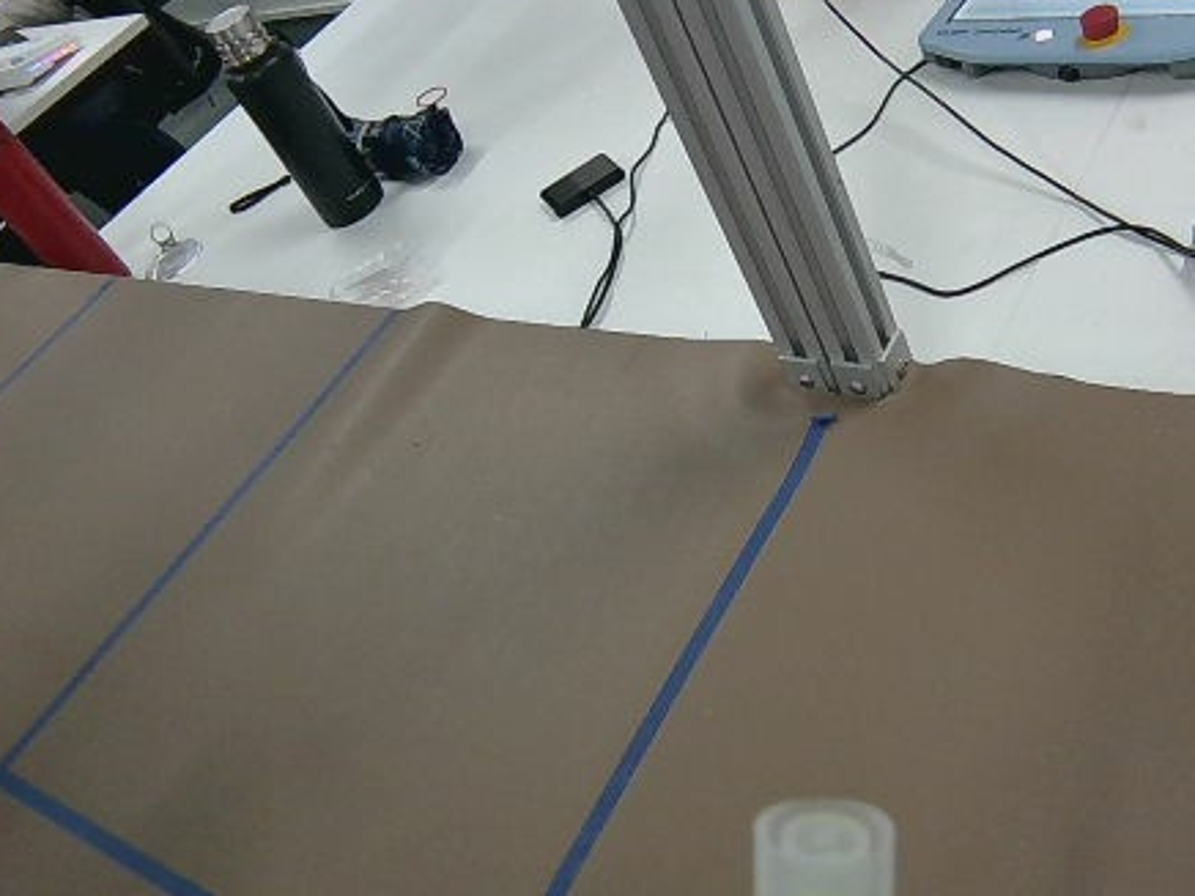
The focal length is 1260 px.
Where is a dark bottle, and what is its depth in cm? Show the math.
Pixel: (269, 83)
Edge pixels: (223, 12), (360, 217)
Apparent size = √((360 - 223)² + (217 - 12)²) = 247 px
Physical size ≈ 23.1 cm
Depth = focal length · physical size / apparent size = 1260 · 23.1 / 247 = 117.8 cm
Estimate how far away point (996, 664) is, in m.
0.54
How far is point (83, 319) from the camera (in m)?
1.14
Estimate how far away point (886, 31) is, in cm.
117.7
